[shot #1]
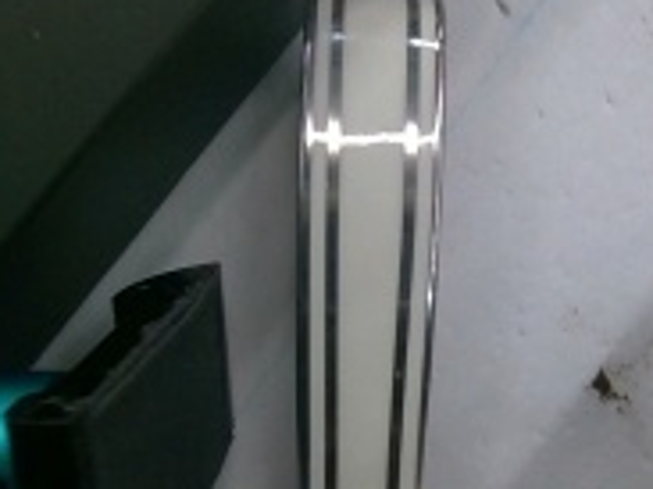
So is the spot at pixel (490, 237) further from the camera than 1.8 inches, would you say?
Yep.

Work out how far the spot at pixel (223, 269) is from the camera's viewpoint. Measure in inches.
4 inches.

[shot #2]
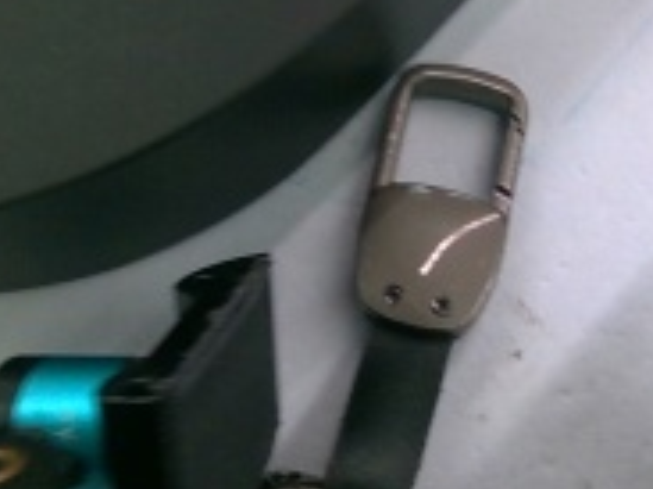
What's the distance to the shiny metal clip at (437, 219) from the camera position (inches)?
4 inches.

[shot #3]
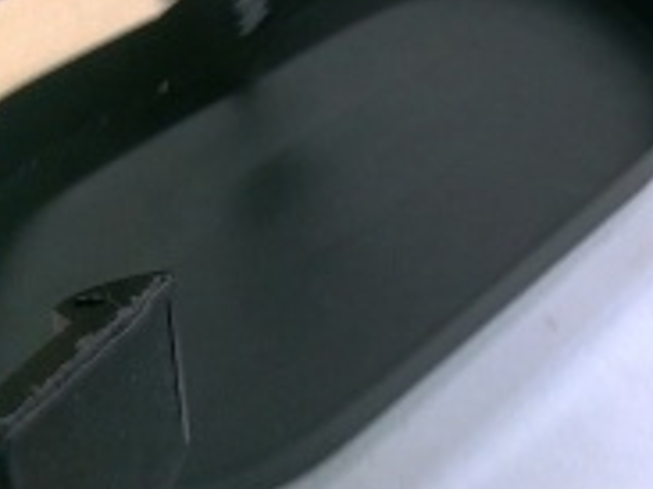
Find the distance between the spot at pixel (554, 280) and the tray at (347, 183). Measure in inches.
3 inches.

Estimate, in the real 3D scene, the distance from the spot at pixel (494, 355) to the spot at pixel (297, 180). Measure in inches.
4 inches.

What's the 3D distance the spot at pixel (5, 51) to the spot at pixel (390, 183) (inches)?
7 inches.

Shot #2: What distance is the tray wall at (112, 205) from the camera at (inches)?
4 inches.

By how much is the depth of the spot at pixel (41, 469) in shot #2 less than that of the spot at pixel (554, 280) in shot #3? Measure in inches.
7 inches.

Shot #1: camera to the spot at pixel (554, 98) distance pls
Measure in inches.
4 inches.

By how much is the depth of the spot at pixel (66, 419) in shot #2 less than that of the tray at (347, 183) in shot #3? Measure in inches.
8 inches.

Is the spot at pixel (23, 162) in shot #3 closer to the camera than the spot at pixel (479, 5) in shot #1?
Nope.

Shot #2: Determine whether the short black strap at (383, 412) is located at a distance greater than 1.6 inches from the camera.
Yep.

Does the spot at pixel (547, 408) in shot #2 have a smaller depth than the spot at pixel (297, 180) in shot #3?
Yep.

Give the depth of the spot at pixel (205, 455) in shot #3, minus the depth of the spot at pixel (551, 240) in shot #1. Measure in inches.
5 inches.

